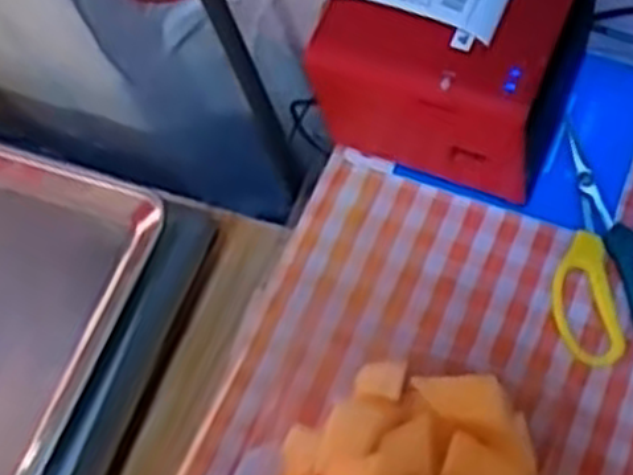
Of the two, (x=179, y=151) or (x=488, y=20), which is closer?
(x=488, y=20)

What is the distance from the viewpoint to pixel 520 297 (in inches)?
22.65

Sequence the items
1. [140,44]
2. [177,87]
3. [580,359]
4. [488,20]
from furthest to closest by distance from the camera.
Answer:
[177,87]
[140,44]
[580,359]
[488,20]

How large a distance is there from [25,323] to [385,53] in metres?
0.303

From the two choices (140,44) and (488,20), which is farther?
(140,44)

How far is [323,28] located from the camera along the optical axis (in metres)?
0.524

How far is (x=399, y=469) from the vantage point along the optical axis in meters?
0.495

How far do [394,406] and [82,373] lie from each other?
8.03 inches

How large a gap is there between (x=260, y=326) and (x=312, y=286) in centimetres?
3.6

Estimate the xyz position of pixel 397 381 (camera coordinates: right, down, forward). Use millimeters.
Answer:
(42, 74, 533)

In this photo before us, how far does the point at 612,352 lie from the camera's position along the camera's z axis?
1.810ft

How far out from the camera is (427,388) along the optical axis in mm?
513

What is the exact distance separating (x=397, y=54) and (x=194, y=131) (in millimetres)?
391

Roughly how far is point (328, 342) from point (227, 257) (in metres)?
0.239

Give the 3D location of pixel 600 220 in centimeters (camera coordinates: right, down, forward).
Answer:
(16.5, -0.9, 57.8)

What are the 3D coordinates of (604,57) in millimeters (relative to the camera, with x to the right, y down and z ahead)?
(179, -112, 615)

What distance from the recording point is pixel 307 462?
515 mm

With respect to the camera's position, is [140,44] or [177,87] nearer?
[140,44]

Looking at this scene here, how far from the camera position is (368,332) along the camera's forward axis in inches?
22.89

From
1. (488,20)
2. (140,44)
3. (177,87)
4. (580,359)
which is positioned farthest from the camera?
(177,87)

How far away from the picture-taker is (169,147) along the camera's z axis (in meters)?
0.854

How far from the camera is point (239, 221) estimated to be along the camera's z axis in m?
0.813

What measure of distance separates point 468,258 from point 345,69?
0.451 feet
